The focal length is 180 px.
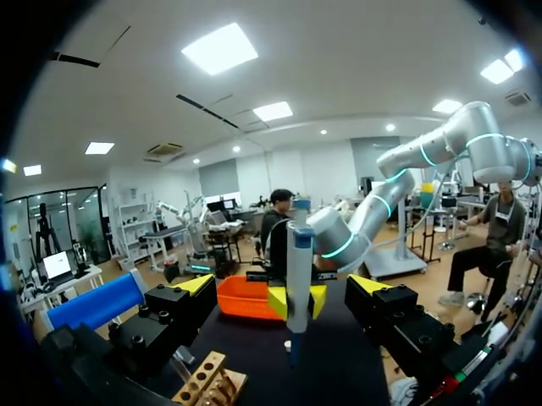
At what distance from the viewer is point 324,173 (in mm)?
5147

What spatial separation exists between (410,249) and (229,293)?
2899mm

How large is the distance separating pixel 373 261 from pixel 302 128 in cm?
309.7

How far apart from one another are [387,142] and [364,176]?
140.3 centimetres

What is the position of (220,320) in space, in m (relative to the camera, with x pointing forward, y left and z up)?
(0.506, 0.200, -0.367)

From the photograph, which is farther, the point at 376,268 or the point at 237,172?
the point at 237,172

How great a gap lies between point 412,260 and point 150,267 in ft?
15.398

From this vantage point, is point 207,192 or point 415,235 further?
point 207,192

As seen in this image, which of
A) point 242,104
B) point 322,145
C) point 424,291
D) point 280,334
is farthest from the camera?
point 322,145

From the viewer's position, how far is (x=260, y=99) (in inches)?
93.96

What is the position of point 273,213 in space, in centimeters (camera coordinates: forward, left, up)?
(189.4, 7.0, -1.9)

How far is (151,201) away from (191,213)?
236.6cm

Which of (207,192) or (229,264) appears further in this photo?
(207,192)

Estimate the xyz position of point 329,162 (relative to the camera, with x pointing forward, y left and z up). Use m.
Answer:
(5.077, -1.462, 1.458)

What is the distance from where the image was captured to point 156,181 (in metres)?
4.350

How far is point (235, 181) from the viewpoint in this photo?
5.822m

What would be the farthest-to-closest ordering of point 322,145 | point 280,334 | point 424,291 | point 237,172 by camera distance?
1. point 237,172
2. point 322,145
3. point 424,291
4. point 280,334

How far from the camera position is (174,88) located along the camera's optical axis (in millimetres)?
1505

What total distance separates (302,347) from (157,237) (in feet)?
10.068

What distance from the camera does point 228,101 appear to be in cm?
225.3

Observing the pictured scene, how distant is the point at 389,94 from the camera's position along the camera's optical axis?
2152 millimetres

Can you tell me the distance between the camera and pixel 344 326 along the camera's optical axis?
1.367 ft

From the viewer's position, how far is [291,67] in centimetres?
163.1
